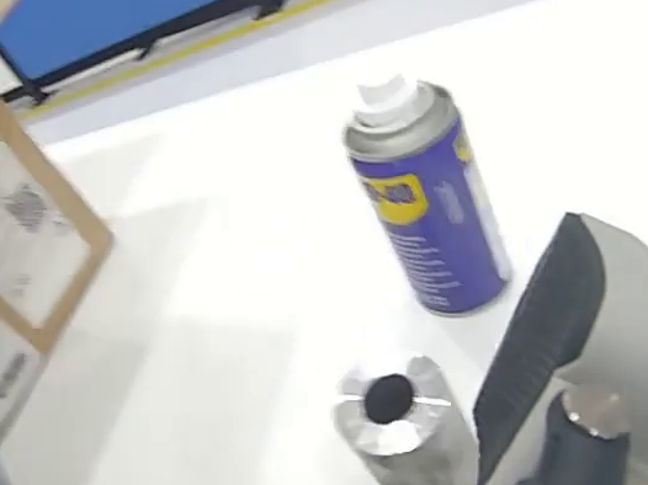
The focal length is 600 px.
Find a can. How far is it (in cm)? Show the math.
Position in the image: (405, 139)
Edge pixels: (375, 212), (480, 178)
Apparent span = sqrt((480 - 375)^2 + (212 - 178)^2) = 110 px
Actual span ≈ 4.1 cm
Depth = focal length * actual span / apparent span = 600 * 4.1 / 110 = 22.4 cm
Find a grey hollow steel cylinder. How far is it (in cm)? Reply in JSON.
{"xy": [400, 424], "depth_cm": 18.2}
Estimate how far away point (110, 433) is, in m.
0.307
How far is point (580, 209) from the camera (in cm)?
26.2
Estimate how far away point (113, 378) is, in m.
0.337
